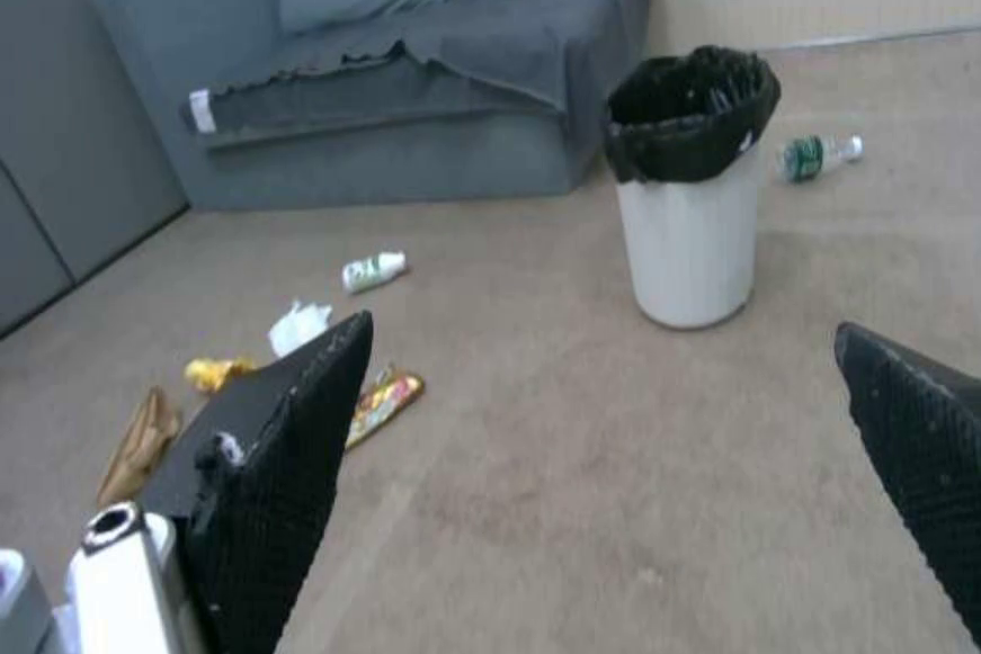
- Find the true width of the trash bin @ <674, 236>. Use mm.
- Approx. 207mm
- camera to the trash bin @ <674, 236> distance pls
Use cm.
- Approx. 80.7cm
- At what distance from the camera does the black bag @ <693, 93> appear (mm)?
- Approx. 904mm
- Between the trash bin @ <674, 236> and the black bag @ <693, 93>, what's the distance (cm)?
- Approx. 22.1cm
